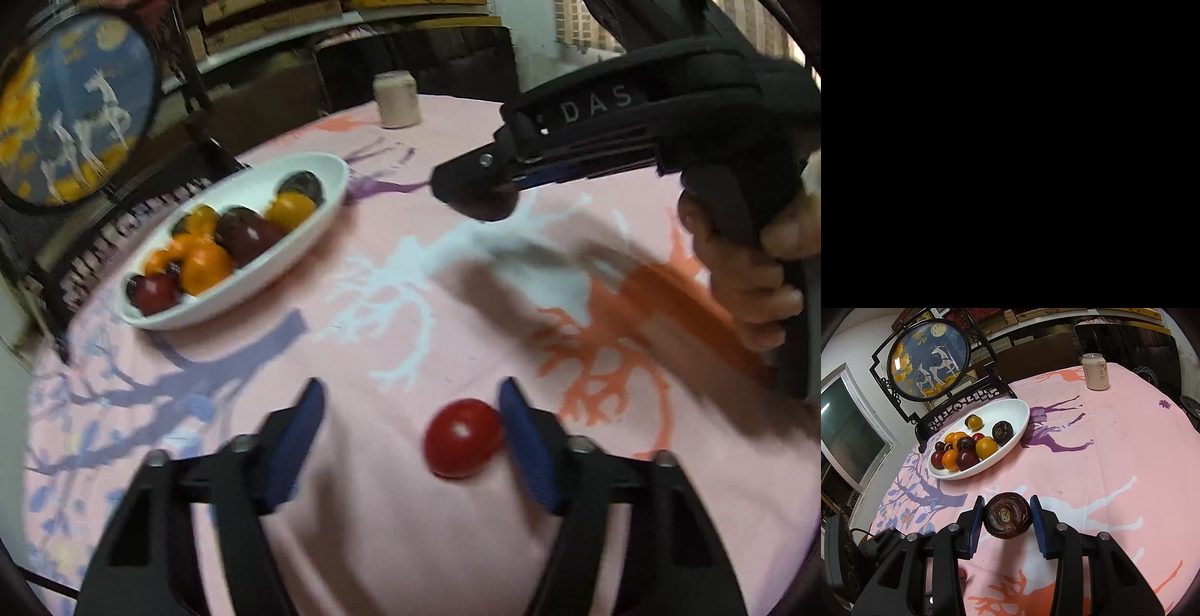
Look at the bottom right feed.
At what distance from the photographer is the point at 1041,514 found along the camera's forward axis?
0.092 meters

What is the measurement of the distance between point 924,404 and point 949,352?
1.250m

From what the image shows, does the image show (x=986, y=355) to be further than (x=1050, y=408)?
Yes

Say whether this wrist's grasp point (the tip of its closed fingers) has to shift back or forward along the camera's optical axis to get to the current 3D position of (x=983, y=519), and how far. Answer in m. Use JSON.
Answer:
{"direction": "back", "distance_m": 0.020}

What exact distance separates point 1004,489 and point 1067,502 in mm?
91

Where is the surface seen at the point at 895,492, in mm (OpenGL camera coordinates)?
(-373, -99, -372)

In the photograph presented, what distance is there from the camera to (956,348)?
33.7 centimetres

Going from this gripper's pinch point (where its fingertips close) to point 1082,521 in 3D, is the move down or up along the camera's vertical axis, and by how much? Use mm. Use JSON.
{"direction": "down", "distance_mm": 25}

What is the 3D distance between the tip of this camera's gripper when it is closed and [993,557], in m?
0.078

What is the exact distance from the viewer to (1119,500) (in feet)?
0.399

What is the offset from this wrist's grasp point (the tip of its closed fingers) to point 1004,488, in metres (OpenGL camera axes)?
(-0.007, -0.001, -0.078)

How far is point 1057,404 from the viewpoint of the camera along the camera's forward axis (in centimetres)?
29.5

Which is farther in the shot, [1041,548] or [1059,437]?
[1059,437]

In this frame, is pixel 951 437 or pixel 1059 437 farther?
pixel 951 437

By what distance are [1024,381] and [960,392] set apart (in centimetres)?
24.5

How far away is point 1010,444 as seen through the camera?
212 millimetres

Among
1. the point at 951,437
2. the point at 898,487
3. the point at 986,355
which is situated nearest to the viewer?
the point at 951,437

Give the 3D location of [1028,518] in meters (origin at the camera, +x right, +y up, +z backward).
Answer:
(0.015, -0.043, -0.106)

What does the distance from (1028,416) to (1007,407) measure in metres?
0.126

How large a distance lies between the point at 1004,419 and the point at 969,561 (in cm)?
29.7

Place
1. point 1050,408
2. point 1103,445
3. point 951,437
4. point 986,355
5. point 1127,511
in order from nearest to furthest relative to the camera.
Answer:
point 1127,511, point 1103,445, point 1050,408, point 951,437, point 986,355

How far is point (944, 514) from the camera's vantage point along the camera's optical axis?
0.219 meters

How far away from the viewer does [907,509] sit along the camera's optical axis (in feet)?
0.908

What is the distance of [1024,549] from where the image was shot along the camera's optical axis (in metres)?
0.138

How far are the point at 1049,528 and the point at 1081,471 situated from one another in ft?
0.388

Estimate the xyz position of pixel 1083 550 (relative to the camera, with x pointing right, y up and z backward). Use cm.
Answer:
(4.3, -5.0, -6.4)

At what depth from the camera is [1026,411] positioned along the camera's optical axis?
26.8 cm
